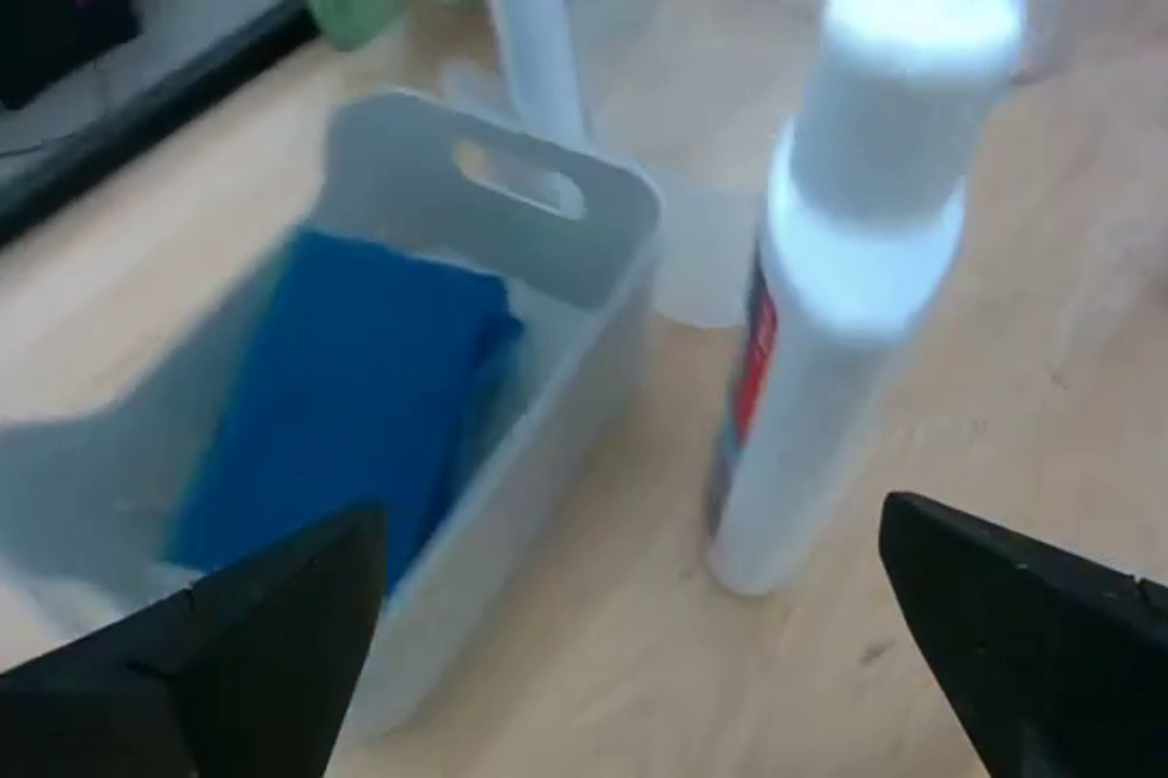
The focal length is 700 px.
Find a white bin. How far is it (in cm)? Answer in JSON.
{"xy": [399, 197], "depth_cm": 28.3}
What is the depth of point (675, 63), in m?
0.38
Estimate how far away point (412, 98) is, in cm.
25.3
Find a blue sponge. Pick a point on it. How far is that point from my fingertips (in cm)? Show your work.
Where the fingertips would meet: pixel (631, 519), depth ≈ 11.0 cm
Blue sponge: pixel (390, 331), depth ≈ 23.4 cm
Forward = object depth - fingertip depth = 23.4 - 11.0 = 12.4 cm
Right of the fingertips ≈ -6.9 cm
Down from the fingertips ≈ -4.1 cm
Distance = √(forward² + right² + down²) = √(12.4² + (-6.9)² + (-4.1)²) = 14.8 cm
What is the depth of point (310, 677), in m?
0.08
